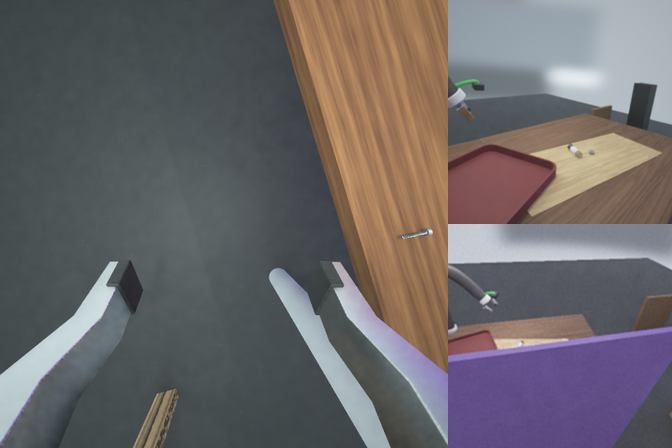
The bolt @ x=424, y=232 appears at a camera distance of 15.3 cm.
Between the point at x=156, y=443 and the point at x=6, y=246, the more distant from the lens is the point at x=6, y=246.
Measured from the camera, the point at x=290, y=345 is 100.2 cm away.
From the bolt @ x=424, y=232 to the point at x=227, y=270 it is 89.7 cm.
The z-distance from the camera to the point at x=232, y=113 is 99.5 cm.
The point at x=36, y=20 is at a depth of 103.7 cm.
